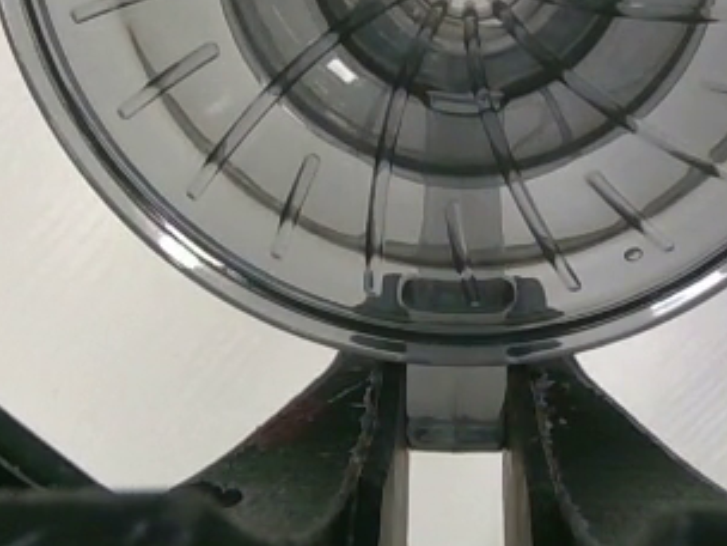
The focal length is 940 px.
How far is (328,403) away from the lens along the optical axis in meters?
0.100

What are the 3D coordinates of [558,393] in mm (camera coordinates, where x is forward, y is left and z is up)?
(99, -21, -13)

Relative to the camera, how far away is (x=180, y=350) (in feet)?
1.121

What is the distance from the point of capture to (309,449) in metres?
0.088

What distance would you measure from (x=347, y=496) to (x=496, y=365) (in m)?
0.041

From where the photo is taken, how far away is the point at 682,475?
7.8 cm

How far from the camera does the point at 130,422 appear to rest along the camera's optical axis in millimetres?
351

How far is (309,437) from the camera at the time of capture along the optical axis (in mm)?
91

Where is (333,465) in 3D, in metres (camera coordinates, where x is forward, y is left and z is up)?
(0.084, 0.002, -0.016)

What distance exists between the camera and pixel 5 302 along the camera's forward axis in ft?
1.122

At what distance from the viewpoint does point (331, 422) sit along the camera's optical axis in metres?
0.094

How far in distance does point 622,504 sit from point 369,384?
0.039m

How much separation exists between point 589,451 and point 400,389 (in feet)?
0.087

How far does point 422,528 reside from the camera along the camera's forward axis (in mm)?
84

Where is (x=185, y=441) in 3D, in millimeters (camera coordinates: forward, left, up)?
(351, 62, -59)

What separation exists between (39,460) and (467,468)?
153 millimetres
